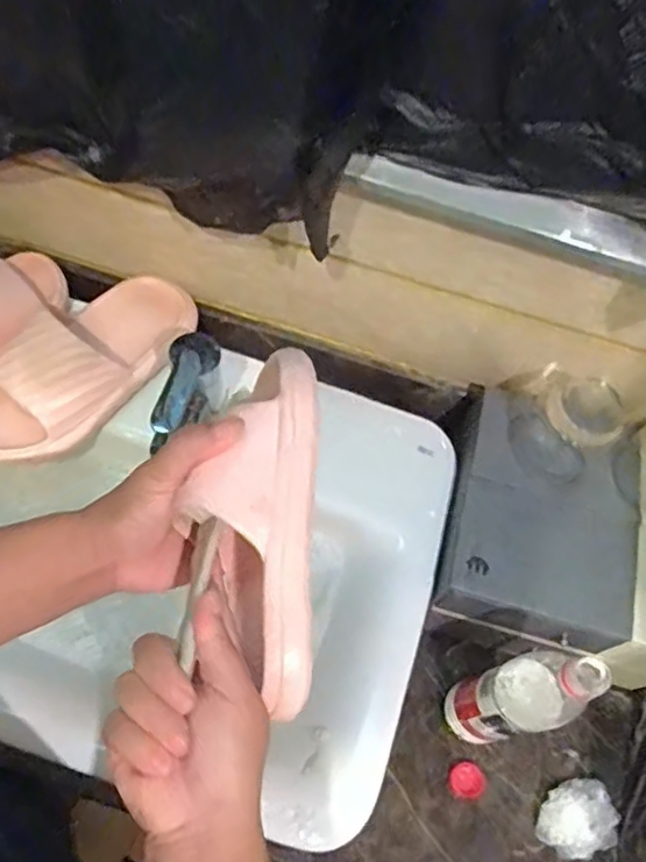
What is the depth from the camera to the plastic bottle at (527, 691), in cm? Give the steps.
Opposite edges: (450, 730), (606, 663)
Real span across the view ≈ 14.9 cm
Apparent span = √((606 − 450)² + (730 − 663)²) = 170 px
Focal length ≈ 680 px
Distance = focal length × real span ÷ apparent span = 680 × 14.9 ÷ 170 = 59.6 cm
